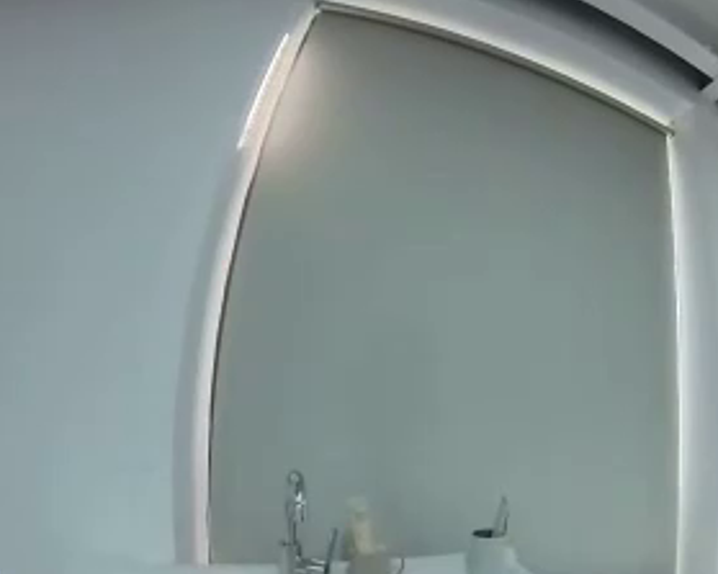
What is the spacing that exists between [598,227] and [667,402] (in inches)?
26.47

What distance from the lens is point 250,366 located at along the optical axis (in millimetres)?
984

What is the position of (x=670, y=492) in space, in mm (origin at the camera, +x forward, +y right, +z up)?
(866, 994, -657)

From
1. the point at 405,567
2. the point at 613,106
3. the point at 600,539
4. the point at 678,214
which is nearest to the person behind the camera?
the point at 405,567

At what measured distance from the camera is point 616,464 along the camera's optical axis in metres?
0.903

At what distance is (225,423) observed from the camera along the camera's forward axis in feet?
3.072

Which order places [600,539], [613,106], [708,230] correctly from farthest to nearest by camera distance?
[613,106]
[708,230]
[600,539]

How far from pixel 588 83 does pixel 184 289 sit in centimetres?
155.6

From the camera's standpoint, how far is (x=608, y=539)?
0.820 metres

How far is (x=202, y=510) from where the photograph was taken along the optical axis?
858mm

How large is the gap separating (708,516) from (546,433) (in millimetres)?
672

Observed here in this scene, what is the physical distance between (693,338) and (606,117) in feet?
3.174

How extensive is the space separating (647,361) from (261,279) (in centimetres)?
119.6

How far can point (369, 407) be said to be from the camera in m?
0.955

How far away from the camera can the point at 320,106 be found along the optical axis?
1251 millimetres

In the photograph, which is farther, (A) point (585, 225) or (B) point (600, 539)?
(A) point (585, 225)

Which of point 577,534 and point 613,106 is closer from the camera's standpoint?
point 577,534

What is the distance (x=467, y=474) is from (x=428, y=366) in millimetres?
304

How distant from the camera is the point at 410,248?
1107 millimetres

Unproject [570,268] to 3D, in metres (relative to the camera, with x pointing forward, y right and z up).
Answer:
(1.119, 0.640, 0.086)

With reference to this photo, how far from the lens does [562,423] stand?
94.9 cm

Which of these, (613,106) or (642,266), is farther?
(613,106)

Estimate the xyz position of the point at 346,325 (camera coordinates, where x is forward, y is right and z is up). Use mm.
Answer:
(1025, -33, -95)
